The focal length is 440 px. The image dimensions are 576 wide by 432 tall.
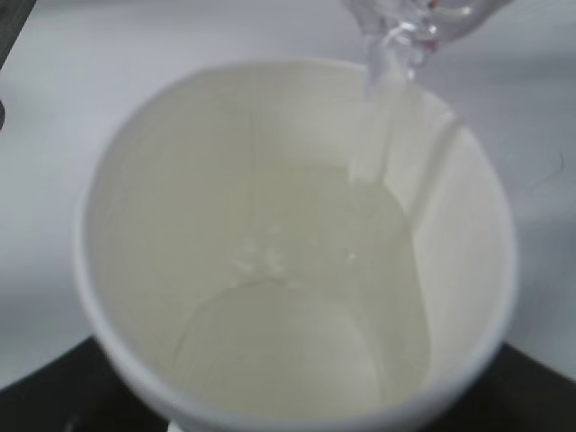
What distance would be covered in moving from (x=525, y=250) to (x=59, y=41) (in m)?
0.39

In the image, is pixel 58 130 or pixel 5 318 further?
pixel 58 130

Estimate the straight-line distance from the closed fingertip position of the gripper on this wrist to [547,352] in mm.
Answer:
133

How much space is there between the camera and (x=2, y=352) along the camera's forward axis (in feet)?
0.70

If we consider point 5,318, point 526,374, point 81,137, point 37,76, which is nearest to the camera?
point 526,374

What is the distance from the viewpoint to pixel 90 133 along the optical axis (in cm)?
30.8

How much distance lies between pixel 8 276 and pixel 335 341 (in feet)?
0.64

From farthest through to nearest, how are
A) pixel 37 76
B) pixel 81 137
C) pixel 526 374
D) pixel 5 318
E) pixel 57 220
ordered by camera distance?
1. pixel 37 76
2. pixel 81 137
3. pixel 57 220
4. pixel 5 318
5. pixel 526 374

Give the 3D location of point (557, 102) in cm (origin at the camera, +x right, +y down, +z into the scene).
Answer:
(16.6, -6.0, 27.6)

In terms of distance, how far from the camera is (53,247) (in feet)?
0.82

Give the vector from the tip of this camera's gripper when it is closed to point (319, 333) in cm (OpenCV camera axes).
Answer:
(1.1, 1.8, 2.2)

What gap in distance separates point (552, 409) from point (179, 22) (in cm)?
39.6

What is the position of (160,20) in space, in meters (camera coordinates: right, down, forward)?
(-0.114, -0.158, 0.391)

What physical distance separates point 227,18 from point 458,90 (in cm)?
20.5

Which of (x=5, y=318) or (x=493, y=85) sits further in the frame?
(x=493, y=85)

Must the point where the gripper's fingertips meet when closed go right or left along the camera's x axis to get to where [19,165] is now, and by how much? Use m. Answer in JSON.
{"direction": "left", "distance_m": 0.179}

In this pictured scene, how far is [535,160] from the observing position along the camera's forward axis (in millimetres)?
250

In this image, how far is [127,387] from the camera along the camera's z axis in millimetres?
71

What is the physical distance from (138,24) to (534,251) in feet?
1.17

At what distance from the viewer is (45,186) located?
0.28 m

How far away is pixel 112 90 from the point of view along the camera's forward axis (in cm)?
33.6

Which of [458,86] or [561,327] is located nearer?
[561,327]

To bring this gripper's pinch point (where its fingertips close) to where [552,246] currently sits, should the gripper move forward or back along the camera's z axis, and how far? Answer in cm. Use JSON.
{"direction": "forward", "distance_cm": 9.6}

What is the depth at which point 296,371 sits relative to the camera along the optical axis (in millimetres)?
137

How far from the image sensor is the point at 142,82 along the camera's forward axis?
33.8cm

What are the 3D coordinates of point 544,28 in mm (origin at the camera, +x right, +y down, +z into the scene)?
(185, -124, 323)

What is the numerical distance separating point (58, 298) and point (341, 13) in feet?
0.97
